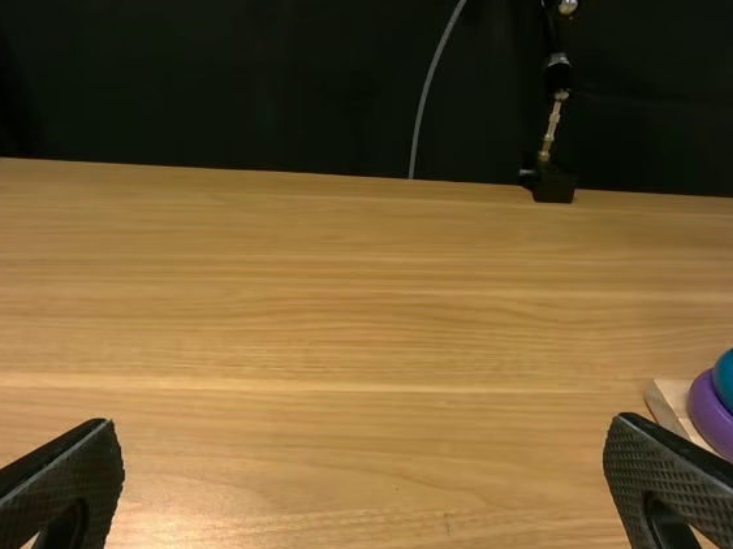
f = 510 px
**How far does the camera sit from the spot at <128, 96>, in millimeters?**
654 mm

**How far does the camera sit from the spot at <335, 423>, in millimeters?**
286 mm

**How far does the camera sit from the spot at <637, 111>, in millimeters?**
706 mm

